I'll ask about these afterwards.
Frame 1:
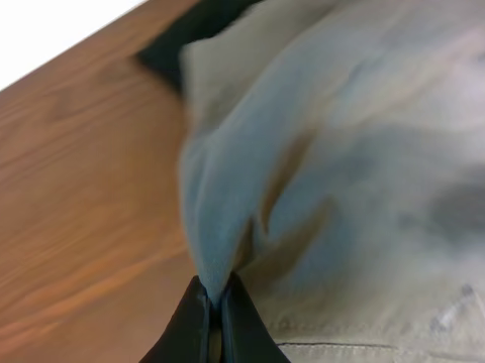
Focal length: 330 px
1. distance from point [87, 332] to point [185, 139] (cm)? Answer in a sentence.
The actual distance between point [87, 332] and point [185, 139] is close to 25.5 cm.
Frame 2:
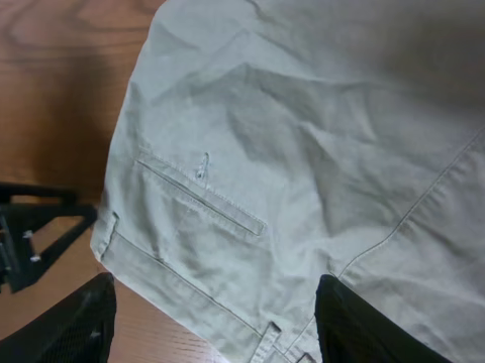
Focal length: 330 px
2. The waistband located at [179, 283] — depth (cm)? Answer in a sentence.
The range from the camera to the waistband located at [179, 283] is 29.8 cm.
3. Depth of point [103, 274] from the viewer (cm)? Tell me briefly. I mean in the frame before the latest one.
The distance between the lens and point [103, 274] is 37.8 cm.
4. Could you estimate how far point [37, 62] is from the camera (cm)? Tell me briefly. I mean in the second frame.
The depth of point [37, 62] is 37.0 cm.
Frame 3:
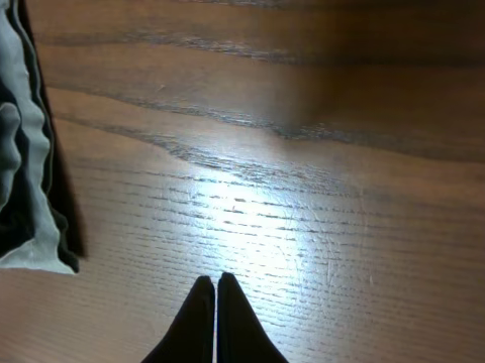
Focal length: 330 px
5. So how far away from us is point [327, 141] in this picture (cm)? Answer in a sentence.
From where the picture was taken, point [327, 141] is about 12.1 cm away.
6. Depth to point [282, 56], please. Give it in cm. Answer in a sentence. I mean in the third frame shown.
From the look of it, point [282, 56] is 11.1 cm from the camera.
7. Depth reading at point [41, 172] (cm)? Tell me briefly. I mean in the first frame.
The range from the camera to point [41, 172] is 41.9 cm.
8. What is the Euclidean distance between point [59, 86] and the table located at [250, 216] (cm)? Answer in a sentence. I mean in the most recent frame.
Measured point to point, point [59, 86] and the table located at [250, 216] are 9.9 cm apart.
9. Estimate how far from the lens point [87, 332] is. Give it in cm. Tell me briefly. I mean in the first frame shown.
From the lens, point [87, 332] is about 36.3 cm away.
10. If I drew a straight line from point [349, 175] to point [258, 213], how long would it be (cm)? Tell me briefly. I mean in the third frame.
The straight-line distance between point [349, 175] and point [258, 213] is 3.9 cm.
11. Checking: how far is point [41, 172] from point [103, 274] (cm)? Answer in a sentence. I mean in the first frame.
The actual distance between point [41, 172] and point [103, 274] is close to 16.6 cm.
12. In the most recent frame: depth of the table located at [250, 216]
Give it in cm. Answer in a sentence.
The table located at [250, 216] lies at roughly 14.0 cm from the camera.
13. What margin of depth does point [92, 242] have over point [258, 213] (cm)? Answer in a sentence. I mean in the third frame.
From the viewpoint, point [92, 242] is farther than point [258, 213] by approximately 2.9 cm.
